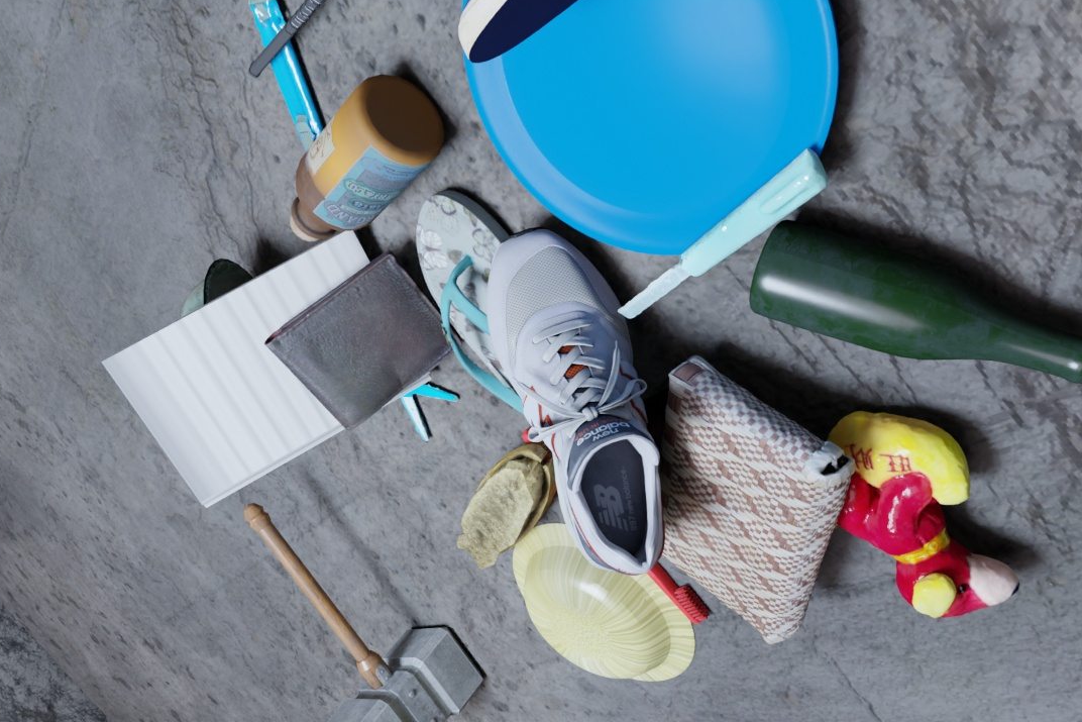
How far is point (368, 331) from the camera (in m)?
0.71
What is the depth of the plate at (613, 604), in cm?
82.2
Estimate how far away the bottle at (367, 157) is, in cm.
66.1
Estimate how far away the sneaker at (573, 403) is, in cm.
58.3
